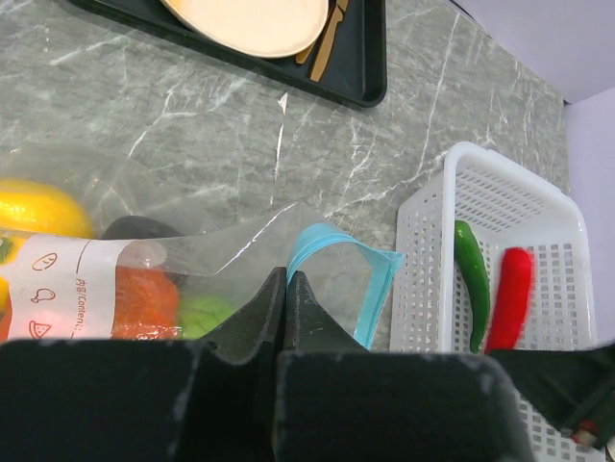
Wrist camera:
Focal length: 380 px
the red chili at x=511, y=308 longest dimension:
9.5 cm.
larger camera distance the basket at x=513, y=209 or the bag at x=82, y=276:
The basket.
